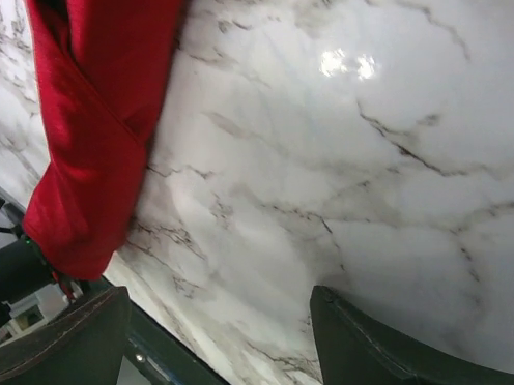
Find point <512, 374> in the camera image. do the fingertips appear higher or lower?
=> Higher
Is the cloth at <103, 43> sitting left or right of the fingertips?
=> Left
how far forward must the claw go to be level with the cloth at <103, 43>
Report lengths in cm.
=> 4.8 centimetres
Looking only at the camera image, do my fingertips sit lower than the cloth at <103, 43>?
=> Yes
